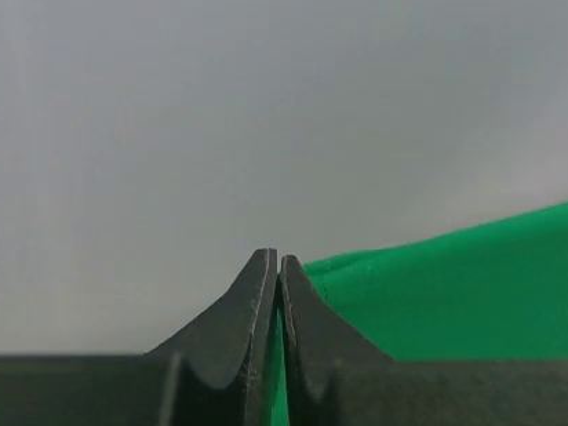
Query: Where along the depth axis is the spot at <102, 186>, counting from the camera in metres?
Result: 0.318
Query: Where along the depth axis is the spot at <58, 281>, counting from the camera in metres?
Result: 0.363
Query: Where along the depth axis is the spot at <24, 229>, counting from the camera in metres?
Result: 0.312
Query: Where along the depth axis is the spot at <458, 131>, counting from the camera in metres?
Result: 0.444
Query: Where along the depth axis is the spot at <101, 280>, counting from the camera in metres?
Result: 0.384
